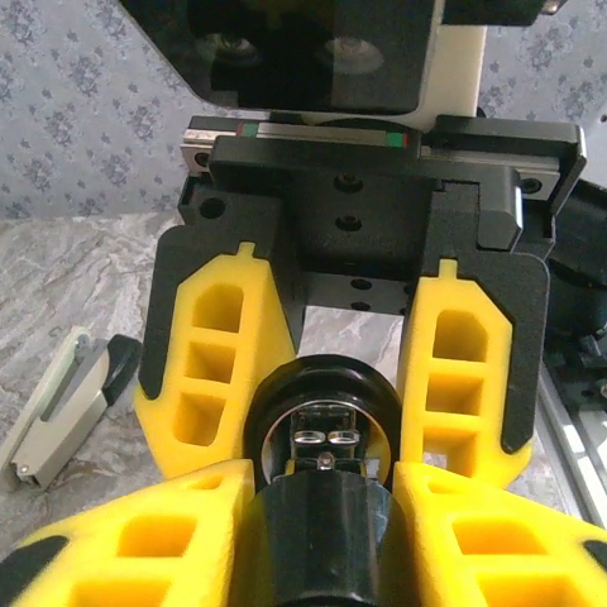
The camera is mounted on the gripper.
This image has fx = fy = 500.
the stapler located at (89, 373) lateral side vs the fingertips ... Left.
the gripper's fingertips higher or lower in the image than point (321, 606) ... Higher.
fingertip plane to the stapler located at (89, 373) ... 11.0 inches.
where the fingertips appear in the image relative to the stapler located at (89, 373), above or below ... Below.
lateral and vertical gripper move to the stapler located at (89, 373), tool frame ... 7.7 inches to the left, 6.3 inches down.
